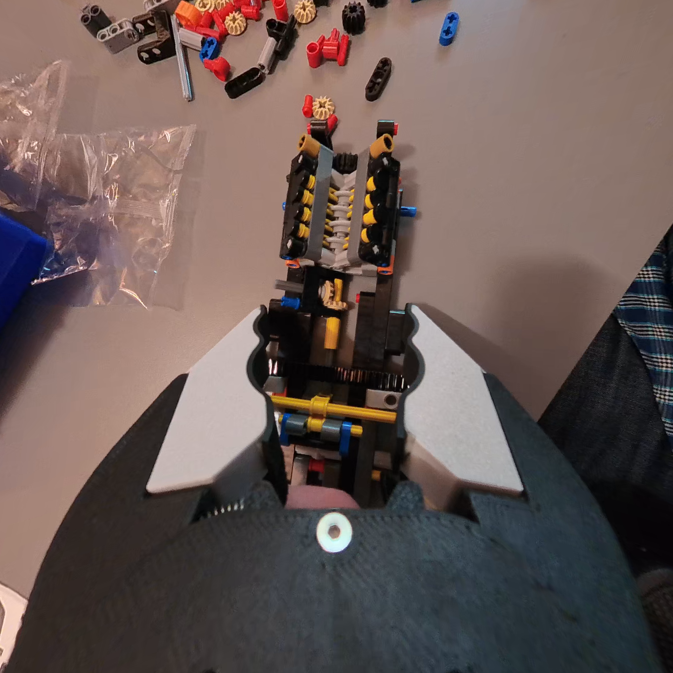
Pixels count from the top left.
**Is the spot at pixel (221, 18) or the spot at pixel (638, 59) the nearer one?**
The spot at pixel (638, 59).

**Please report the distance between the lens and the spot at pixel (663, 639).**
4.8 in.

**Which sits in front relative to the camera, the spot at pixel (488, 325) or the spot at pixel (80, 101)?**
The spot at pixel (488, 325).

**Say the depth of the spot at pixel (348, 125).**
6.4 in.

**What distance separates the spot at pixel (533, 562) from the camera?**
1.9 in.

